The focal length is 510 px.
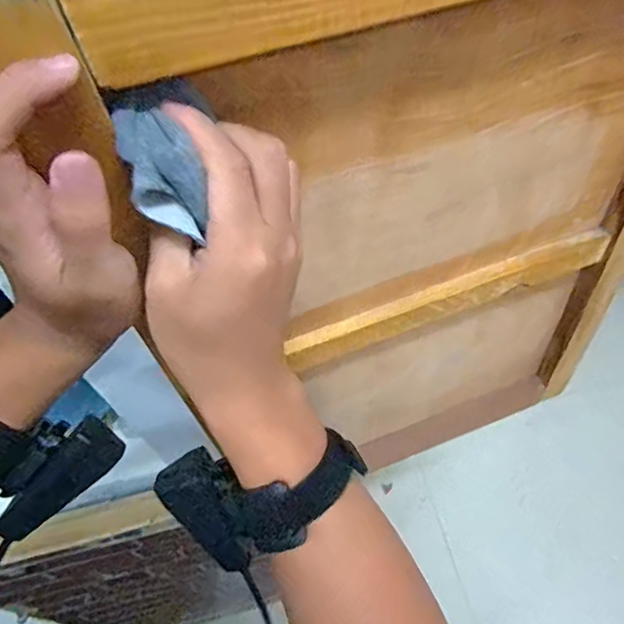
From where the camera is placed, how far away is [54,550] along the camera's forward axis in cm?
63.1

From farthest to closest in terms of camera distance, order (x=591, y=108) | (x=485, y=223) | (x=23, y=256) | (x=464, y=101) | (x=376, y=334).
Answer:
(x=376, y=334)
(x=485, y=223)
(x=591, y=108)
(x=464, y=101)
(x=23, y=256)

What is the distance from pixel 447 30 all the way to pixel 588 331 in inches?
15.66

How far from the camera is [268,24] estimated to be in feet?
0.700

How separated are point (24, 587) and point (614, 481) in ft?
4.592

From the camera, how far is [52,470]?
0.959 ft

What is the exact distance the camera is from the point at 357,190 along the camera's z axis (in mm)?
319

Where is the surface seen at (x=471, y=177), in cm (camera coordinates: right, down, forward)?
(10.9, -9.0, 33.7)

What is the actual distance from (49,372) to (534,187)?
0.333m

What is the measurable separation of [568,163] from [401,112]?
0.504ft

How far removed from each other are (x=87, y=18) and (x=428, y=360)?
0.402m

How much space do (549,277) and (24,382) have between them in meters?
0.393

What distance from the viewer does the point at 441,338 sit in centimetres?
48.4

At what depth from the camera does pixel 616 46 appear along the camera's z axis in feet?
0.968

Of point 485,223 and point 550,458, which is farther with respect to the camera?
point 550,458

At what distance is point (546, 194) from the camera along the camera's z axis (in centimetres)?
37.4

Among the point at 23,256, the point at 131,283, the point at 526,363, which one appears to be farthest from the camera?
the point at 526,363

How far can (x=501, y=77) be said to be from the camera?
287 mm

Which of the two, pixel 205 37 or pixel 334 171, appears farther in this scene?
pixel 334 171

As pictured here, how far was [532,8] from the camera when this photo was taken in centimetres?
26.0

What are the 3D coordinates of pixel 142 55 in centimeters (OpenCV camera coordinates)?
(-6.4, -9.9, 20.7)

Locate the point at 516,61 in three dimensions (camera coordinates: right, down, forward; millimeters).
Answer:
(117, -141, 282)

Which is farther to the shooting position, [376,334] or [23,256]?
[376,334]
